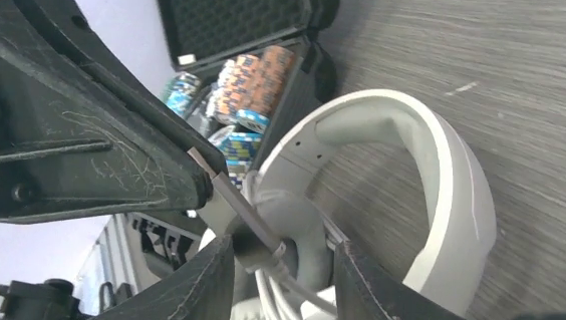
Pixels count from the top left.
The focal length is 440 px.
Please determine how far apart the spot at pixel 50,19 and the spot at pixel 492,31 are. (Unit: m) Number only.
0.281

Which of these two is further from the camera: the spot at pixel 404,220, the spot at pixel 555,186?
spot at pixel 404,220

What's the additional depth of the spot at pixel 66,267 compared with the spot at pixel 236,242 in m? Number only.
0.618

Report the depth value at the spot at pixel 50,19. (Unit: m) Number only.
0.156

